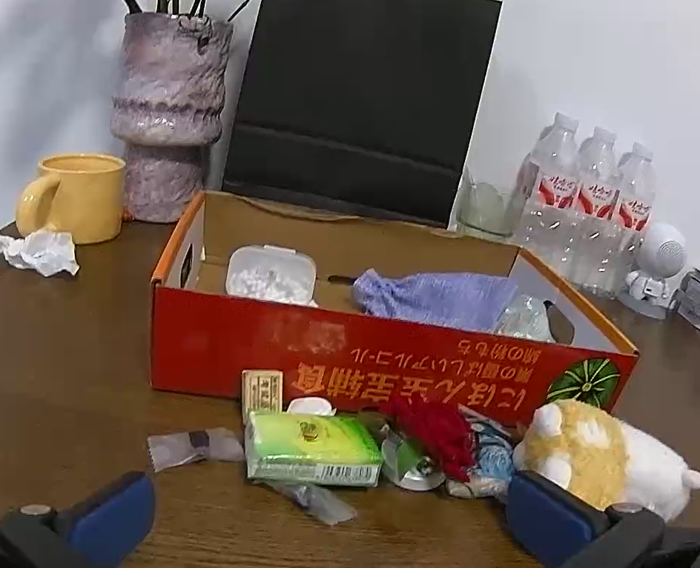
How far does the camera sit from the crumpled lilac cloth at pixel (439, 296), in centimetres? 46.0 centimetres
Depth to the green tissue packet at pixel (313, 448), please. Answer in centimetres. 26.3 centimetres
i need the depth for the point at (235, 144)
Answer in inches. 22.7 inches
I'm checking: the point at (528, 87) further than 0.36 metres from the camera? Yes
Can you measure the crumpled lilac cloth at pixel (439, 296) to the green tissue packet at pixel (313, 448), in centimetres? 22.8 centimetres
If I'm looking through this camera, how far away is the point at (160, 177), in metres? 0.596 metres
